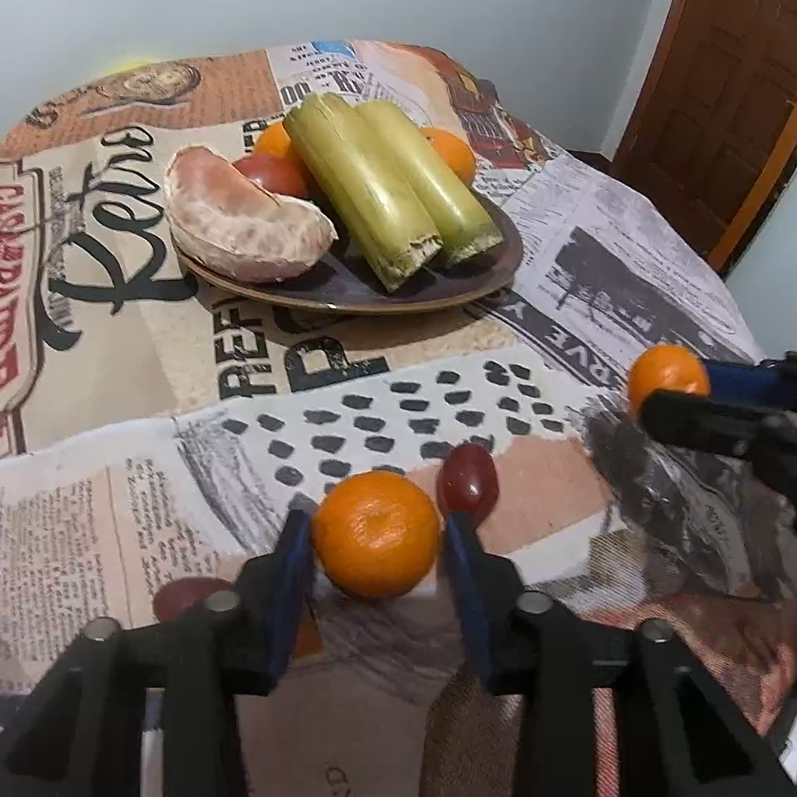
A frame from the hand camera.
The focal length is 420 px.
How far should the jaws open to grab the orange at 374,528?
~0.034 m
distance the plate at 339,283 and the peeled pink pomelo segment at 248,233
~0.049 m
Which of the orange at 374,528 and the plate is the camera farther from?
The plate
